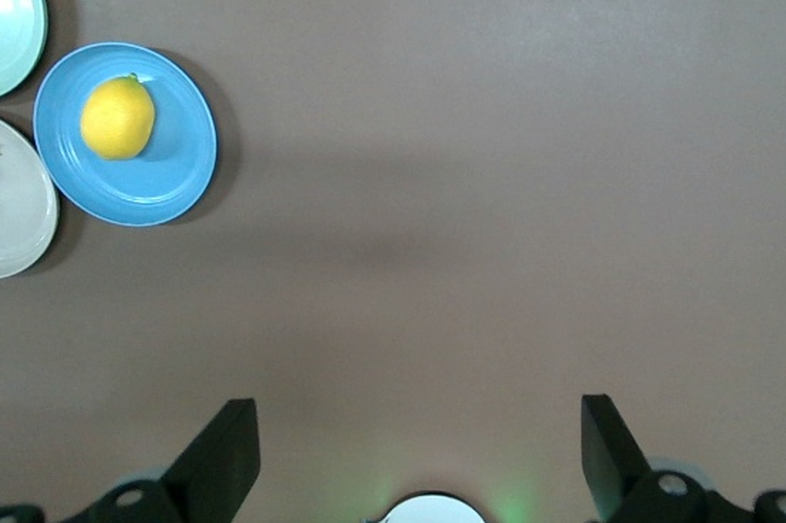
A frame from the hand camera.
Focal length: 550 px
Question: how wide is the blue plate seen at (x=147, y=189), more than 38 cm?
Answer: No

Question: So how far away from us is the blue plate seen at (x=147, y=189) in this picture?
Answer: 60.8 cm

Question: How far are the blue plate seen at (x=147, y=189) and the lemon seen at (x=118, y=111) from each other?
Answer: 10.2 cm

